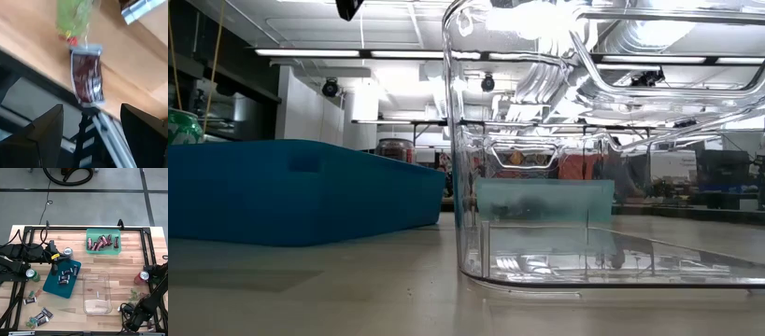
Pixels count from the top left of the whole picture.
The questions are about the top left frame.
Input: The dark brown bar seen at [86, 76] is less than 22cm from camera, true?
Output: yes
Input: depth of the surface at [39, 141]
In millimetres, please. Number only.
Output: 60
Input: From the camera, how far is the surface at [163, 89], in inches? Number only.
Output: 5.5
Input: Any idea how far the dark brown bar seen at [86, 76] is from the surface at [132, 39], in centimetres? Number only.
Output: 4.8
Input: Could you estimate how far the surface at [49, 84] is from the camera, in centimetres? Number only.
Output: 15.7
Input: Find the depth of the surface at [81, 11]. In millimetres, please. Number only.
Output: 107
